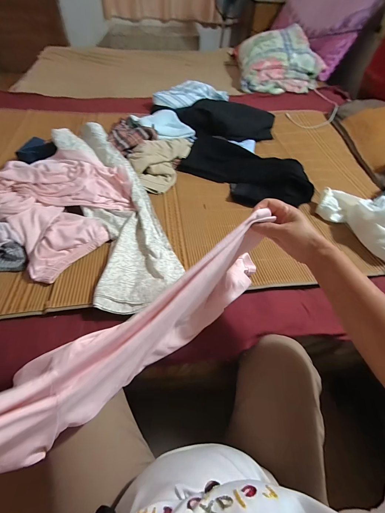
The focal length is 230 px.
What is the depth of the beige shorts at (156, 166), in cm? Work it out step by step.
Opposite edges: (127, 156), (187, 156)
Actual size ≈ 20.9 cm
Apparent size = 187 − 127 = 60 px
Distance from the camera = focal length × actual size / apparent size = 230 × 20.9 / 60 = 80.1 cm
